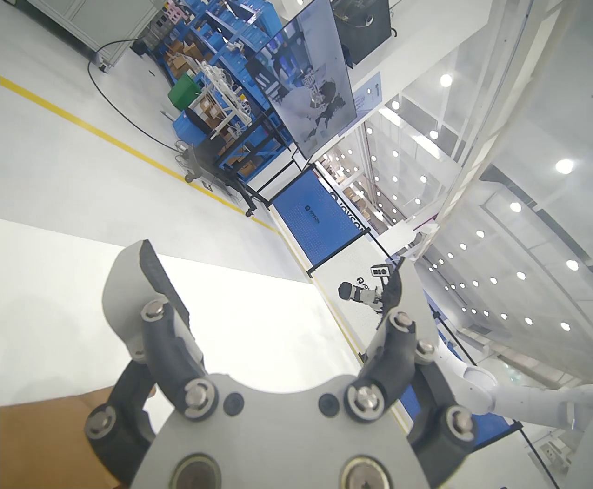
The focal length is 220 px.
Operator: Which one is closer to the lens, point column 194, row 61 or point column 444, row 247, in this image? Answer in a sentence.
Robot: In the depth comparison of point column 194, row 61 and point column 444, row 247, the closer one is point column 194, row 61.
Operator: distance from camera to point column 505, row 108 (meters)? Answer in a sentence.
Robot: Point column 505, row 108 has a depth from the camera of 3.66 m.
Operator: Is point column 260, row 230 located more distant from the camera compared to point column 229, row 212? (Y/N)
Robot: Y
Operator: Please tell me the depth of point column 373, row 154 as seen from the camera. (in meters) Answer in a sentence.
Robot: In this image, the depth of point column 373, row 154 is roughly 6.18 m.
